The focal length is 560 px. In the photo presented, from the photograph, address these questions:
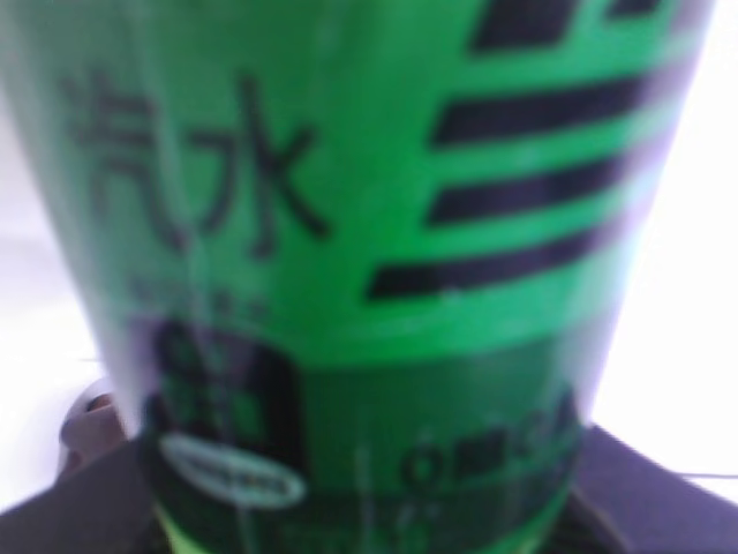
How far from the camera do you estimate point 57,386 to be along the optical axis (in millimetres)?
263

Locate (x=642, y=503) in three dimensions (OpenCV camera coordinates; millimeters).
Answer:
(30, 27, 63)

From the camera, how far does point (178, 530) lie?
6.1 centimetres

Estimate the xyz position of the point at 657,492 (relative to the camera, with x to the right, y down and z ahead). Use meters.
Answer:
(0.033, 0.027, 0.065)

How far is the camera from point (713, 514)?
0.197 ft

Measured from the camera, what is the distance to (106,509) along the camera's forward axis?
63 mm

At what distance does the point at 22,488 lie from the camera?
23.9 centimetres

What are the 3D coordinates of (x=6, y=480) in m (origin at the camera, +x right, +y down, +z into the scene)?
(-0.147, 0.091, 0.230)

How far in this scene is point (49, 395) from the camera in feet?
0.842

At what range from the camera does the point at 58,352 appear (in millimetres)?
263

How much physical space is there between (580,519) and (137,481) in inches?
2.01

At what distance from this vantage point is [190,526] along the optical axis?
0.211 feet

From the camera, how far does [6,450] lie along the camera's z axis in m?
0.229
